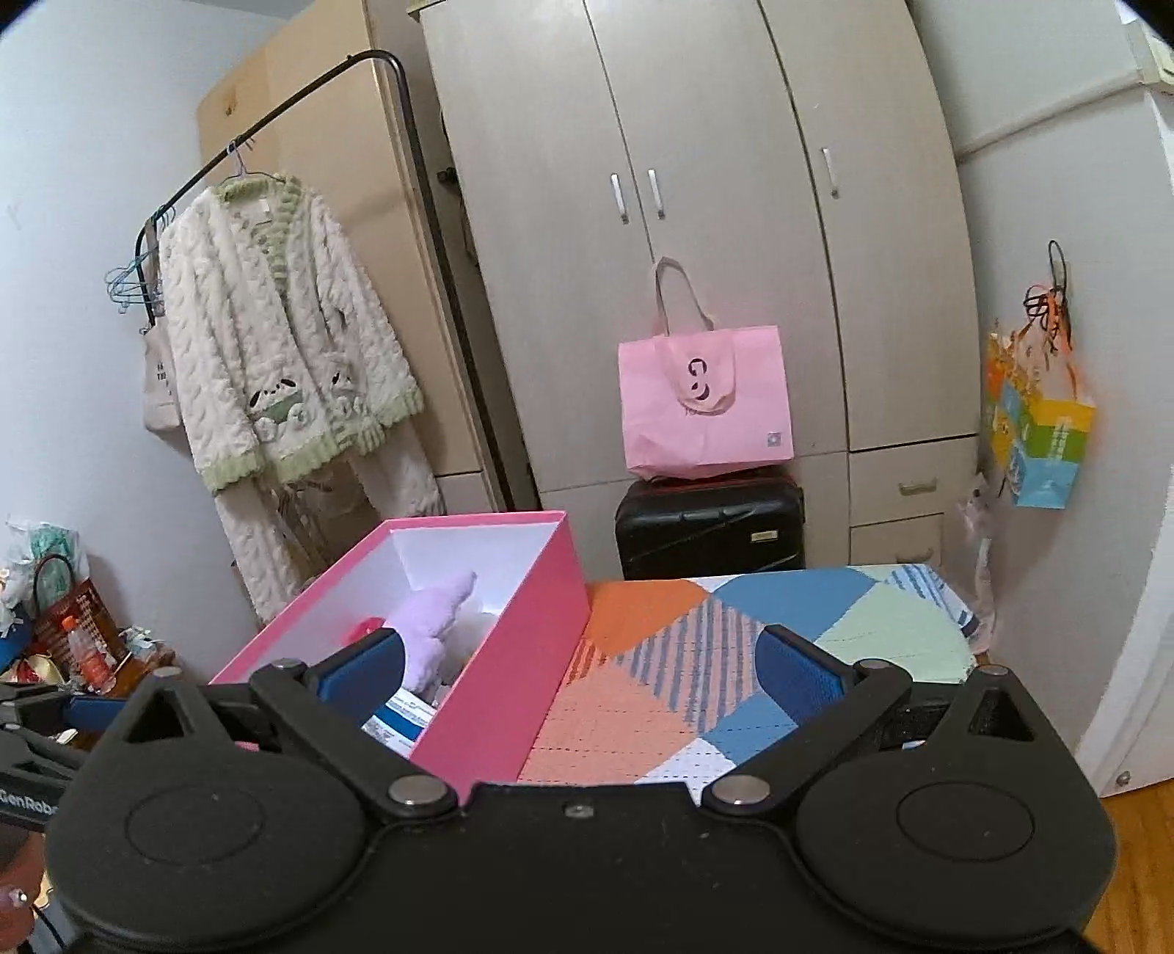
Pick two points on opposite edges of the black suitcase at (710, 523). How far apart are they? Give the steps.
Physical size ≈ 35.2 cm
Endpoints: (615, 531), (803, 516)
Size in the image = √((803 − 615)² + (531 − 516)²) = 189 px
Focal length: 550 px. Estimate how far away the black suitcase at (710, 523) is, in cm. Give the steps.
Depth = focal length × physical size / size in the image = 550 × 35.2 / 189 = 102.4 cm
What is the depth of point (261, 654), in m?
0.37
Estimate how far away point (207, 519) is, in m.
1.37
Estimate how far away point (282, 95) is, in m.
1.06
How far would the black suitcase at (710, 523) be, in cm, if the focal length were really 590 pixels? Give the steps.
Depth = focal length × physical size / size in the image = 590 × 35.2 / 189 = 109.9 cm
